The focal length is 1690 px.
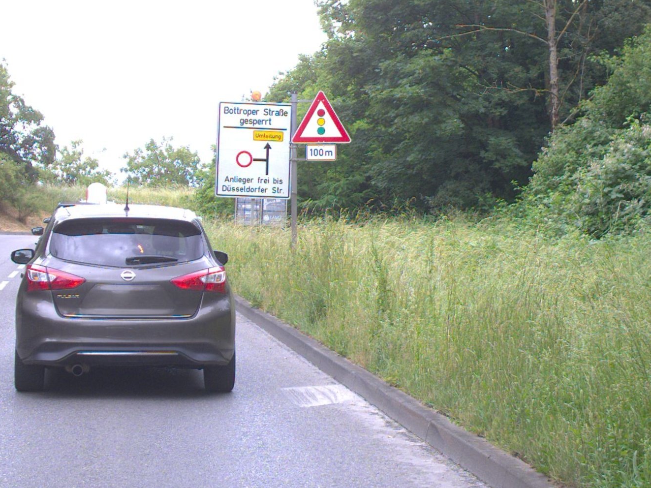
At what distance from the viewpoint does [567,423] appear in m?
8.71

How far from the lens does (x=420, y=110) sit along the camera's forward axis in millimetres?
42853

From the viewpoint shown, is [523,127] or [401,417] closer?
[401,417]

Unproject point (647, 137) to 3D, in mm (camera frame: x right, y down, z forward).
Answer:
(5675, -1855, 29846)

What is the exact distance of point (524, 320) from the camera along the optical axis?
11.1m

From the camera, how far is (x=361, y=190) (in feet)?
154

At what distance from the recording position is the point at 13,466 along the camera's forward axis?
983 centimetres

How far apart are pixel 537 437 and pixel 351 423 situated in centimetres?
285

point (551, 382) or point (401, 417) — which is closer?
point (551, 382)

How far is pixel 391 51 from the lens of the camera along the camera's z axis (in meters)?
44.9

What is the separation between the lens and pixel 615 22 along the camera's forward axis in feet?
142

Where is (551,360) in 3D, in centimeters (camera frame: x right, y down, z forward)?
(130, 67, 971)

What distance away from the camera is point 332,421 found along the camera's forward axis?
1210cm

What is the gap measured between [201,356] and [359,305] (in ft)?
11.2

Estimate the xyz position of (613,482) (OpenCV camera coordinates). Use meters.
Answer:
(1.34, 1.10, 7.90)

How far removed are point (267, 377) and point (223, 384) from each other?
1.74 metres

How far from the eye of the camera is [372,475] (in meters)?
9.66

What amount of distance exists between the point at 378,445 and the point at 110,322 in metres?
2.95

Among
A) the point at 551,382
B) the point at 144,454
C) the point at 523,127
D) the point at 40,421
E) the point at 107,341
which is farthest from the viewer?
the point at 523,127

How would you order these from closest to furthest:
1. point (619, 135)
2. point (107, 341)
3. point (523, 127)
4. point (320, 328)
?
point (107, 341)
point (320, 328)
point (619, 135)
point (523, 127)

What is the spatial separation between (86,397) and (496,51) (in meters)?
30.9

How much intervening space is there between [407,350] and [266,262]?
487 inches

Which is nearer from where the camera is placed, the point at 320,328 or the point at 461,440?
the point at 461,440
